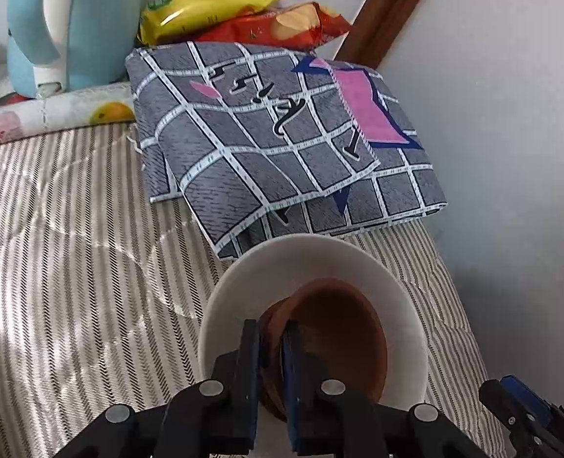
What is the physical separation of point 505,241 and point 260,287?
34.6 centimetres

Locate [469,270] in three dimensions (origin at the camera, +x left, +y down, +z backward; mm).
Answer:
(-268, 54, -369)

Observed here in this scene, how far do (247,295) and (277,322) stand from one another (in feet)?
0.105

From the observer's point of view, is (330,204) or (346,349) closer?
(346,349)

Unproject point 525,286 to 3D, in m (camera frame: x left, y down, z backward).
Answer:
(-0.313, 0.065, -0.289)

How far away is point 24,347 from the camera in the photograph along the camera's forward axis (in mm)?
115

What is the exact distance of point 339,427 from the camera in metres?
0.061

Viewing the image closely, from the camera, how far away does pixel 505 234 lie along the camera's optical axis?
1.030 feet

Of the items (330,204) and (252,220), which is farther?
(330,204)

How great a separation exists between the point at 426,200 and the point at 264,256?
0.617 feet

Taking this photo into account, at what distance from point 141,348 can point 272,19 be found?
0.290 metres

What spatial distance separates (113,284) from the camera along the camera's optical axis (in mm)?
157

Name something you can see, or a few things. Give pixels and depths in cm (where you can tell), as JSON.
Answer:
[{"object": "small brown bowl", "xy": [343, 334], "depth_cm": 13.3}, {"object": "white bowl", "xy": [401, 304], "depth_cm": 15.7}, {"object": "folded grey checked cloth", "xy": [274, 138], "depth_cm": 21.8}, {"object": "blue kettle", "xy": [73, 0]}]

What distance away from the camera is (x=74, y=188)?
179 mm

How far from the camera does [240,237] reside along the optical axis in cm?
19.6

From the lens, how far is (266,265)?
14.6 cm

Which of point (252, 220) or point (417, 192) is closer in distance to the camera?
point (252, 220)

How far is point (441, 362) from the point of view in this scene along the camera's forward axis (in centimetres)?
21.5
